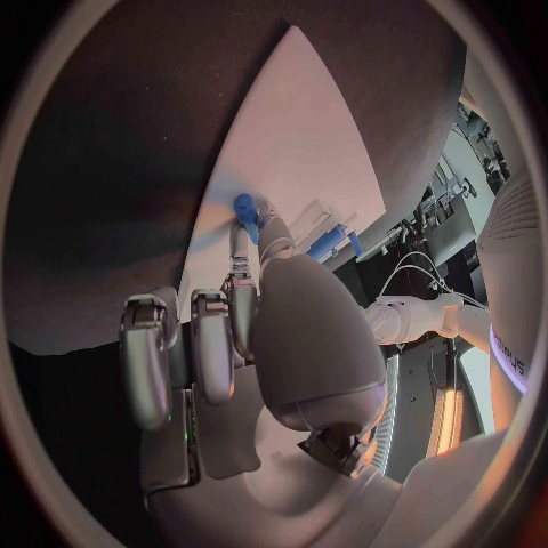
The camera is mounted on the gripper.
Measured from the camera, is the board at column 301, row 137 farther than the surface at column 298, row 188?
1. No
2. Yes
1. No
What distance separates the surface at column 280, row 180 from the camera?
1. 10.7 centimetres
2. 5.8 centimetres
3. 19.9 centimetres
1. 10.7 centimetres
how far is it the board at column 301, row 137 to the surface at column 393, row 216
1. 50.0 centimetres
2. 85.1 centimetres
1. 50.0 centimetres
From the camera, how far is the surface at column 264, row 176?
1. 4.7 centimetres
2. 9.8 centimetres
2. 9.8 centimetres
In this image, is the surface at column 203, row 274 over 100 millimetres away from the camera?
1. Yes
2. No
1. Yes
